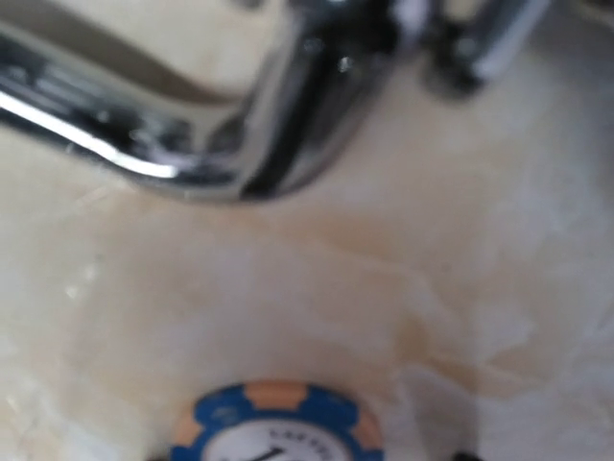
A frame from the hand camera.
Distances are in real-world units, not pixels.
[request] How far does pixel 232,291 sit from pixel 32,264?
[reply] Around 3.1 cm.
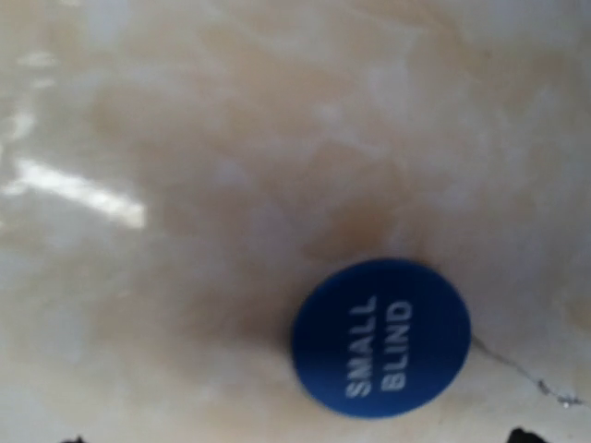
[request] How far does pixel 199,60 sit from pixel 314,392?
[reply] Around 9.4 cm.
